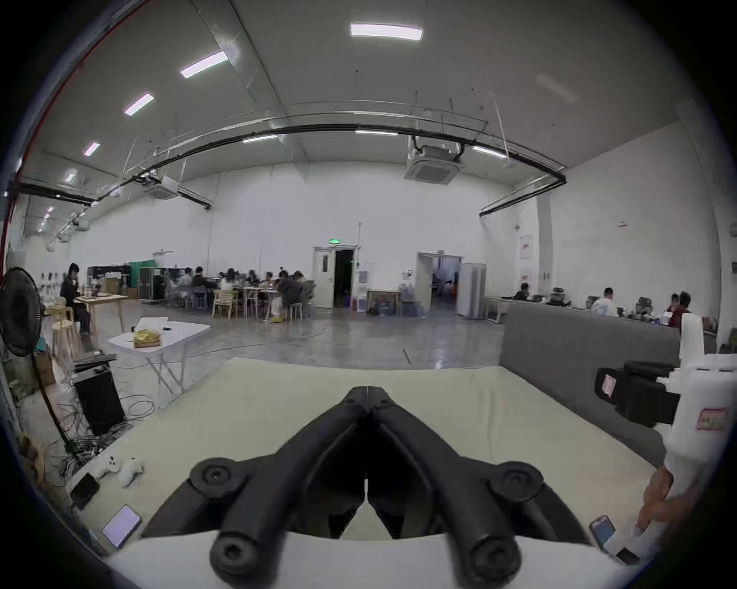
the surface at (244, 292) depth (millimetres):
4978
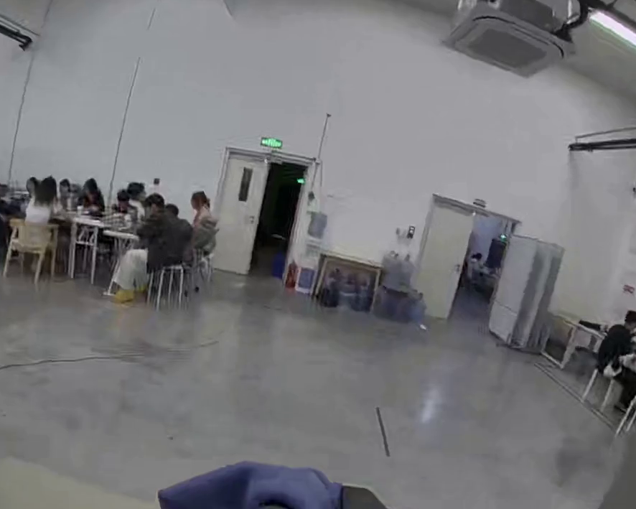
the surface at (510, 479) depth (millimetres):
2211
